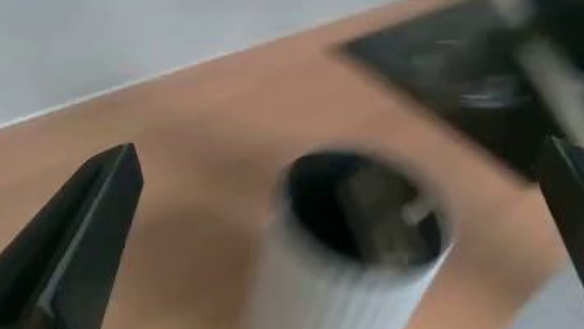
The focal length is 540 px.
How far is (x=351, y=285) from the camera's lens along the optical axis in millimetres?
362

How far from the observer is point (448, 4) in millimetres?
1072

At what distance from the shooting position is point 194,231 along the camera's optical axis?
63.9cm

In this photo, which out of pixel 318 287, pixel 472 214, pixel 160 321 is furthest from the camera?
pixel 472 214

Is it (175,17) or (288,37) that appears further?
(288,37)

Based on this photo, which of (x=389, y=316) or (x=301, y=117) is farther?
(x=301, y=117)

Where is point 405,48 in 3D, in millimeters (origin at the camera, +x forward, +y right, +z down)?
(944, 198, -203)

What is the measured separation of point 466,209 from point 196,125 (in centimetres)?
39.5

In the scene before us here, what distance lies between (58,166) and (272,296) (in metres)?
0.393

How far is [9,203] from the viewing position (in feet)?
2.014

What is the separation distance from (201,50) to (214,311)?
42.1cm

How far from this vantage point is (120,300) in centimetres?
55.3

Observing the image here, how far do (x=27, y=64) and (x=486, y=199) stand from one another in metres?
0.648

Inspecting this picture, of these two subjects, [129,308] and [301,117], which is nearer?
[129,308]

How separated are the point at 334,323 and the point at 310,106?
0.466 meters

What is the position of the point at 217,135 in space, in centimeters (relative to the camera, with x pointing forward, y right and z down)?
(74.0, -10.1, -4.0)

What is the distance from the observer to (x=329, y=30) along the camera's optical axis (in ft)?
3.135

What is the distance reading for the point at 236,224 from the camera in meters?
0.658

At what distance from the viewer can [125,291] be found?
0.561 metres

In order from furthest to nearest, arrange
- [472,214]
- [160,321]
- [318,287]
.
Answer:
[472,214] → [160,321] → [318,287]

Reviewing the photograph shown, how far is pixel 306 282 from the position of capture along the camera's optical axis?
369mm

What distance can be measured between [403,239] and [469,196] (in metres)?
0.393

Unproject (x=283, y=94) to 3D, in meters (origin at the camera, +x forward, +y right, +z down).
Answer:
(0.803, -0.012, -0.104)
